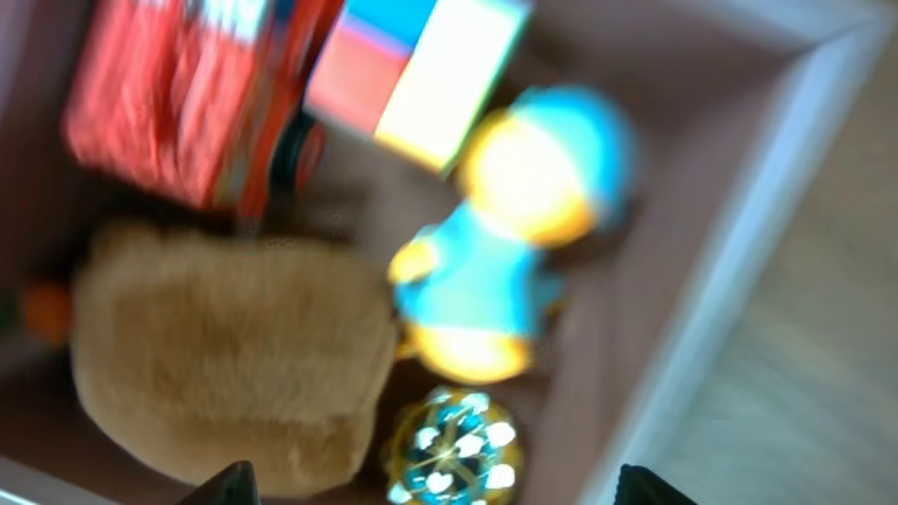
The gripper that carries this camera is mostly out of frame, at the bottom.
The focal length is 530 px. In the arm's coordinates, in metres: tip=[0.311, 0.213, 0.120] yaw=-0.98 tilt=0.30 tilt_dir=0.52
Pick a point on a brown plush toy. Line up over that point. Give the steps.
Brown plush toy: pixel (233, 333)
Spot straight below the gripper: (436, 363)
Gap right in the picture ~ -0.058 m
Gap up in the picture ~ 0.016 m
Picture right, in the arm's axes = (cos(yaw), sin(yaw)) = (cos(-0.98), sin(-0.98)) = (0.557, -0.830)
Picture up, in the arm's axes = (-sin(yaw), cos(yaw)) = (0.830, 0.557)
Move = gap right * picture right + gap up * picture up = -0.058 * (0.557, -0.830) + 0.016 * (0.830, 0.557) = (-0.019, 0.057) m
New position = tip + move = (0.311, 0.213) + (-0.019, 0.057) = (0.292, 0.270) m
Length of the move = sqrt((-0.019)**2 + 0.057**2) = 0.060 m
Lined up before moving (within 0.02 m)? 0.060 >= 0.02, so no
